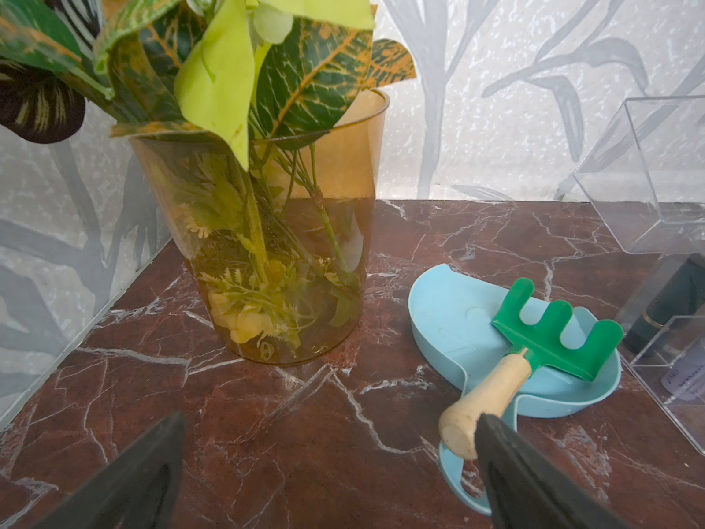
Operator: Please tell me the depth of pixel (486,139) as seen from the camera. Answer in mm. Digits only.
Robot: 444
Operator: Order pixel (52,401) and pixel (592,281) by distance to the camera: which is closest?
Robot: pixel (52,401)
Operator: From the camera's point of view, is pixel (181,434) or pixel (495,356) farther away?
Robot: pixel (495,356)
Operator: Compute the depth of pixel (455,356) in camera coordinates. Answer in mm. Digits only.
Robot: 242
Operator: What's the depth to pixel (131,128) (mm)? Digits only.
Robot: 90
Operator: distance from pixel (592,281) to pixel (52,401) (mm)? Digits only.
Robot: 484
